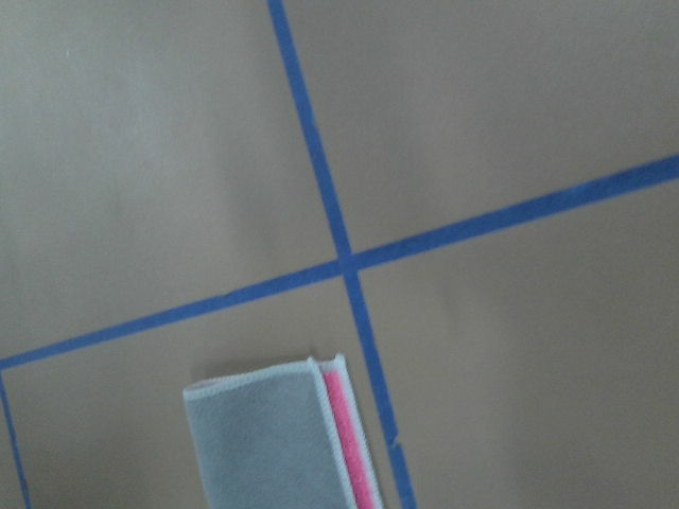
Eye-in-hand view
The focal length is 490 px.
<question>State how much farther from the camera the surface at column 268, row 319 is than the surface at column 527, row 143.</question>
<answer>63 millimeters behind.</answer>
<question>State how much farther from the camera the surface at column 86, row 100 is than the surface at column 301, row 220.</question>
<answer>78 millimeters behind.</answer>
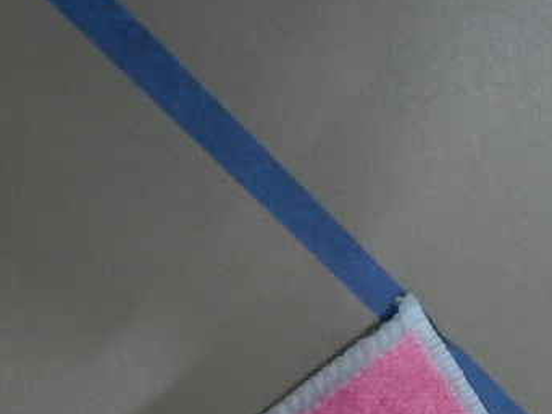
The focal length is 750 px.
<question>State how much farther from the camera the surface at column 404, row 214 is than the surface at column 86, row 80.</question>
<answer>27 millimeters behind.</answer>
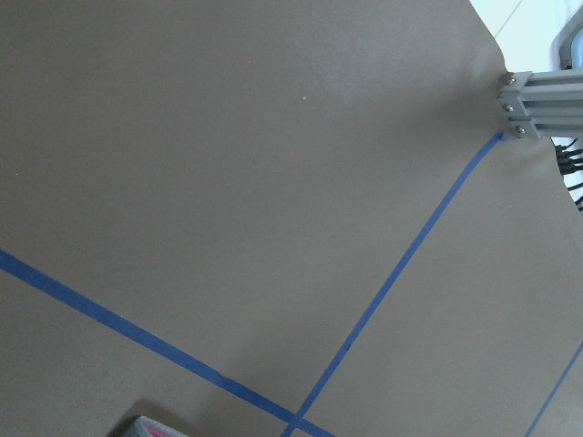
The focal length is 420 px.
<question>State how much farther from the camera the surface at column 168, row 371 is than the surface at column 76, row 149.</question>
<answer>58 millimeters behind.</answer>
